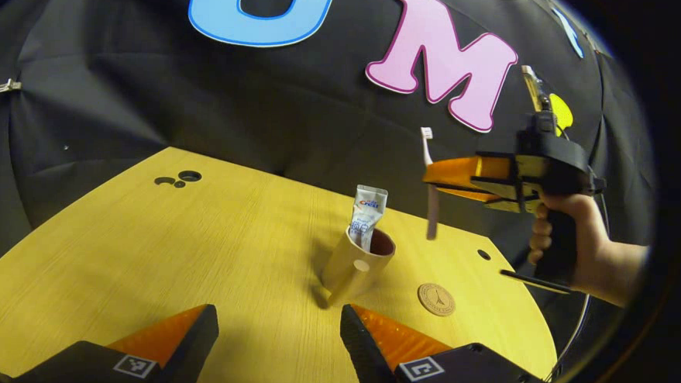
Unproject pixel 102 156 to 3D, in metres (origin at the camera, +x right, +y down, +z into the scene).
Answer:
(-0.611, -0.120, 0.423)

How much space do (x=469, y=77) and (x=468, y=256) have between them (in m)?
0.51

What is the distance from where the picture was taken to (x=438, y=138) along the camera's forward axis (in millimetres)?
562

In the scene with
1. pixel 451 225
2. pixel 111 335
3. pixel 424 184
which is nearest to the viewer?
pixel 111 335

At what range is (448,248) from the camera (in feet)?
1.99

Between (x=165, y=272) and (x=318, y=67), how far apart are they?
493 millimetres

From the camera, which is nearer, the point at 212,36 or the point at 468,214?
the point at 212,36

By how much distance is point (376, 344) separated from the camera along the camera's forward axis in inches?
3.81

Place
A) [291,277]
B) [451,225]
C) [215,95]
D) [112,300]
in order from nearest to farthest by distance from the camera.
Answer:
[112,300] < [291,277] < [215,95] < [451,225]

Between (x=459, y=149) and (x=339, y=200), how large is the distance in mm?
346

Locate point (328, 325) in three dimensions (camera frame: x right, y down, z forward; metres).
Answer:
(-0.006, 0.194, 0.279)

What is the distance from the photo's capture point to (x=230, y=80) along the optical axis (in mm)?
448

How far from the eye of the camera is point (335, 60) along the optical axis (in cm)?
44.3

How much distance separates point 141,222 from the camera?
29.2cm

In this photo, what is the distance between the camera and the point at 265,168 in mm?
605

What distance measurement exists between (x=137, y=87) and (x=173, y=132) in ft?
0.56

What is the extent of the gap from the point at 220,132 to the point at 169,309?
470 mm

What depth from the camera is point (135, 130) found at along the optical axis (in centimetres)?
45.6

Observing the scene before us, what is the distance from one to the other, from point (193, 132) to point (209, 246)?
369 millimetres

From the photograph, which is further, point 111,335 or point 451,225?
point 451,225

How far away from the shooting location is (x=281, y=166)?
23.70 inches

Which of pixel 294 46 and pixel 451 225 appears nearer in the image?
pixel 294 46

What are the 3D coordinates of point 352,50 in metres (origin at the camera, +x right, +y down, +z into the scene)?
(0.042, -0.323, 0.431)
